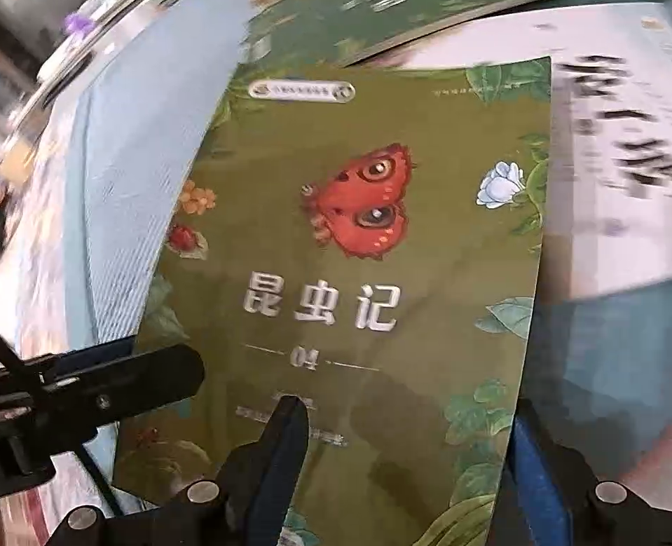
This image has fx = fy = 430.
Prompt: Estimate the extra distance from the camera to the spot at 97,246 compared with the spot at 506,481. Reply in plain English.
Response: 174 millimetres more distance.

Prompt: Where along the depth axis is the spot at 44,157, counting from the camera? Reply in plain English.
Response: Roughly 504 millimetres from the viewpoint.

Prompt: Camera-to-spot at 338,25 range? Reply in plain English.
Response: Somewhere near 246 millimetres.

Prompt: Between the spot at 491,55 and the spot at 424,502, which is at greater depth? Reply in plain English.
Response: It would be the spot at 491,55.

